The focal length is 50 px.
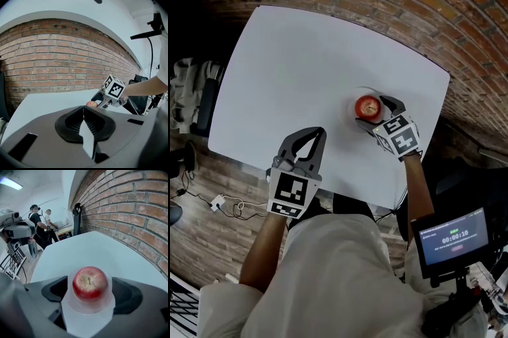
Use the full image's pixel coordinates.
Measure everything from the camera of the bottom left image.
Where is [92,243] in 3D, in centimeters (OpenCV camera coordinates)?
(5.7, -7.7, 34.8)

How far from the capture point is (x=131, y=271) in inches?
5.31

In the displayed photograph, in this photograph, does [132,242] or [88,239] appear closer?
[132,242]

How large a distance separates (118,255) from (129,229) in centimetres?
16.3

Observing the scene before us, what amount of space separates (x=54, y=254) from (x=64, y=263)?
15.3 centimetres

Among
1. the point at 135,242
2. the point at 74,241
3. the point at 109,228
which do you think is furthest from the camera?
the point at 74,241

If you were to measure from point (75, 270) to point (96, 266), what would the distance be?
0.090m

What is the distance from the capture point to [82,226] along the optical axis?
102.1 cm

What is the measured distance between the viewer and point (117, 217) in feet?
0.745

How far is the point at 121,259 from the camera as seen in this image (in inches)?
7.48

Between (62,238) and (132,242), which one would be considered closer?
(132,242)

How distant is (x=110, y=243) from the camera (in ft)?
1.000

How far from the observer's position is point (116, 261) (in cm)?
19.0

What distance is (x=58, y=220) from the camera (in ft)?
6.095

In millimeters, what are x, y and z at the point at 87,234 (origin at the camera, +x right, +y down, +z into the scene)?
(30, -204, 503)

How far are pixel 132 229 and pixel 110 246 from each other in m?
0.159

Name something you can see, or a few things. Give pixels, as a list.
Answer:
- red apple (90,283)

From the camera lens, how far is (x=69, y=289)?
152mm
